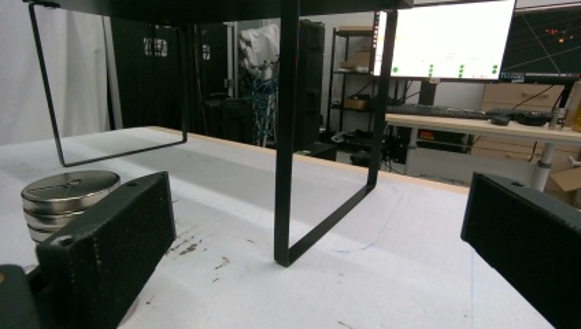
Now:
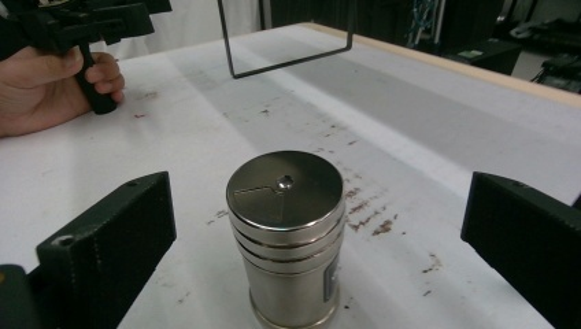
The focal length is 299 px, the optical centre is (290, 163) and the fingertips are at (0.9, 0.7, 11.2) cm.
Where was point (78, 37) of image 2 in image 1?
out of view
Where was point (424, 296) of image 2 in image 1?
[213, 282]
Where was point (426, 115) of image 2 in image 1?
[239, 179]
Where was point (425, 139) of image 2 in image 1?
[234, 193]
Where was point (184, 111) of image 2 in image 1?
out of view
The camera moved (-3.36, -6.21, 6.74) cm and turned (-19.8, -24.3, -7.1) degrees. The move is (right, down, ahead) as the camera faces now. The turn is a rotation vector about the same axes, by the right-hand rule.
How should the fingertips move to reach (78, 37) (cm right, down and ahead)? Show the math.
Same point in image 1: out of view, so can't triangulate
Depth by eye ~ 23.9 cm
Right of the camera ~ -17.1 cm
Down from the camera ~ -10.2 cm
From the fingertips = (right, down, depth) - fingertips = (-17.1, -10.2, 23.9) - (0.9, 0.7, 11.2) = (-18.0, -10.9, 12.7) cm
Between the fingers? no
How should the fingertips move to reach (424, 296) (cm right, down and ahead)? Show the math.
Same point in image 1: (213, 282)
Lens distortion: small
Without the rotation = (213, 282) rotated by (19.8, 24.3, 7.1) degrees = (337, 169)
Parallax in y = 169 - 296 = -127 px
Pixels from centre = 169 - 163 = 6 px
Depth = (focal length * move down - pixels from centre * move ahead) / parallax = (299 * (-6.21) - 6 * 6.74) / (-127) = (-1856.79 - 40.44) / (-127) = -1897.23 / (-127) = 14.9 cm
Right of the camera = (x - centre x) * depth / focal length = (424 - 290) * 14.9 / 299 = 6.7 cm
Down from the camera = (y - centre y) * depth / focal length = (296 - 163) * 14.9 / 299 = 6.6 cm
From the fingertips = (right, down, depth) - fingertips = (6.7, 6.6, 14.9) - (0.9, 0.7, 11.2) = (5.8, 5.9, 3.7) cm
Between the fingers? no
